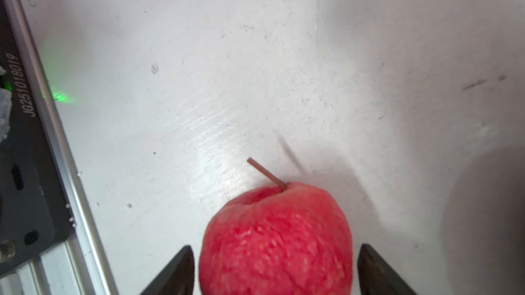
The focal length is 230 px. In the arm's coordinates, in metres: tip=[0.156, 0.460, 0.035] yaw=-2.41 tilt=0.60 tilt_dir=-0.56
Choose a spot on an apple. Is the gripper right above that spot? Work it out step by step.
Apple: at (275, 267)
Where the gripper would land: (274, 256)
Offset right in the picture ≈ 0.006 m
Offset up in the picture ≈ 0.010 m (as if seen from straight overhead; perspective puts the point's pixel below the landing spot)
Picture right, in the arm's axes = (cos(yaw), sin(yaw)) = (cos(-2.41), sin(-2.41)) = (-0.744, -0.668)
Picture up, in the arm's axes = (-sin(yaw), cos(yaw)) = (0.668, -0.744)
Move = offset right × picture right + offset up × picture up = 0.006 × (-0.744, -0.668) + 0.010 × (0.668, -0.744) = (0.002, -0.011) m
Target = tip + move = (0.156, 0.460) + (0.002, -0.011) = (0.158, 0.449) m
Distance to move = √(0.002² + (-0.011)²) = 0.011 m
Lined up (within 0.02 m)? 0.011 < 0.02, so yes
